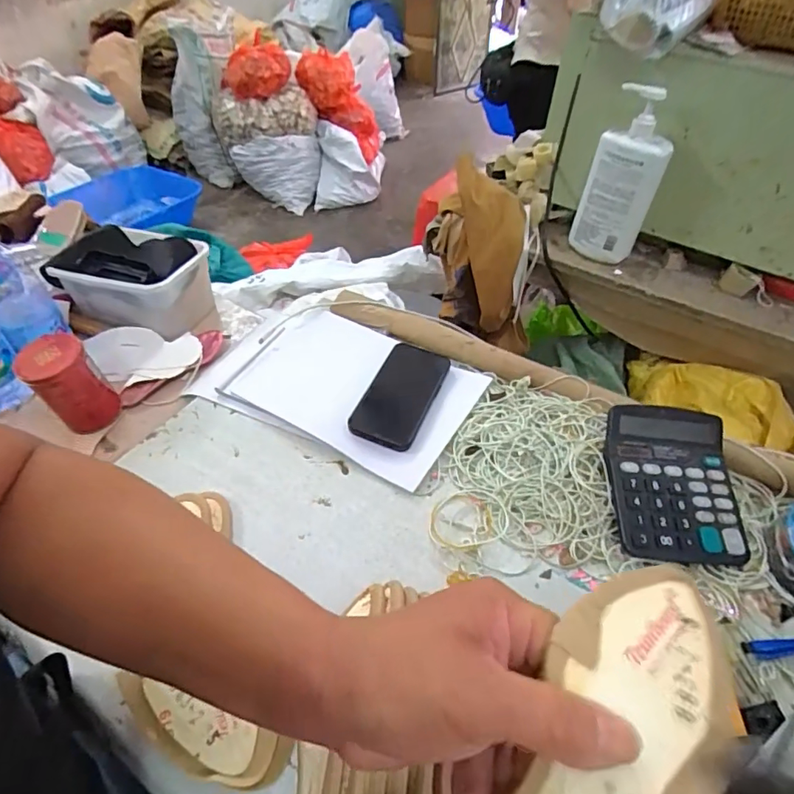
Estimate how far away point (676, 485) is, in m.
0.466
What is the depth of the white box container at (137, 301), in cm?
71.4
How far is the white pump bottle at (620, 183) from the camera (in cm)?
84.6
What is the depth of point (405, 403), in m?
0.585
